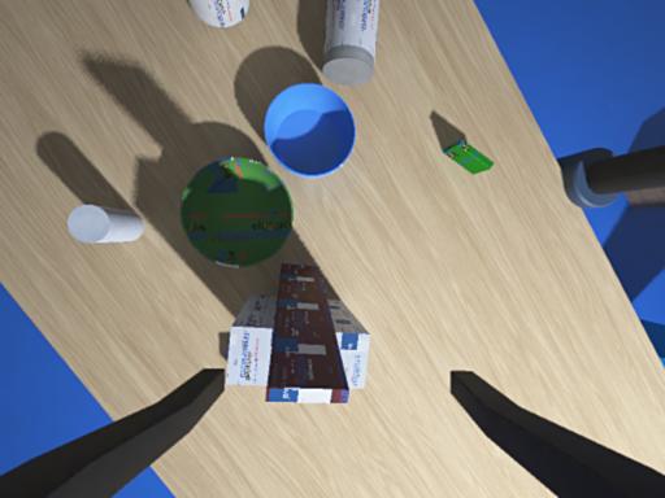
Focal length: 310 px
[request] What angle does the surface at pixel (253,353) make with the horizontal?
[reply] 0°
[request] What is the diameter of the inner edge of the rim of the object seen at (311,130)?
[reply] 4 inches
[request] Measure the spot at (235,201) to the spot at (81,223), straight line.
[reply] 6 inches
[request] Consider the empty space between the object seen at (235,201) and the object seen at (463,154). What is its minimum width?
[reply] 9 inches
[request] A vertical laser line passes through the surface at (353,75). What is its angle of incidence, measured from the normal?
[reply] 90°
